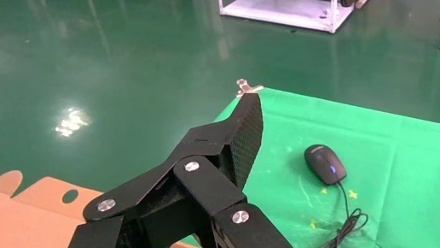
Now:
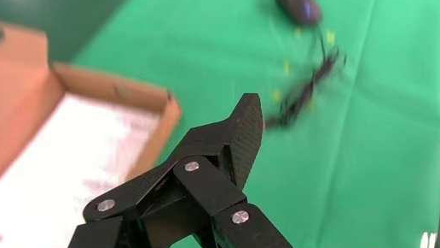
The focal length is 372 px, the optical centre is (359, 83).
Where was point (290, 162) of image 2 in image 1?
out of view
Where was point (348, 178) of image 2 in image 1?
out of view
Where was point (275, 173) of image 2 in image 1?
out of view
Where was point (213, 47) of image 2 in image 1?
hidden
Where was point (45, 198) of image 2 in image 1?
out of view
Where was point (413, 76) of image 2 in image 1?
[431, 233]
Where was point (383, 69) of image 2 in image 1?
[403, 226]
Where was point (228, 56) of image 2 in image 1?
hidden
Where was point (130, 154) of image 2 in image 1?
out of view
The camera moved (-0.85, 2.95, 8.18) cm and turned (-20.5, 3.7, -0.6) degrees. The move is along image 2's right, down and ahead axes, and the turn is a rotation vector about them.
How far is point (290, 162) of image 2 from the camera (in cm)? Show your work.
Match in image 1: out of view, so can't triangulate
Estimated depth ≈ 49.5 cm
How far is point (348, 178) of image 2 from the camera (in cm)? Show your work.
Match in image 1: out of view, so can't triangulate
Estimated depth ≈ 49.3 cm
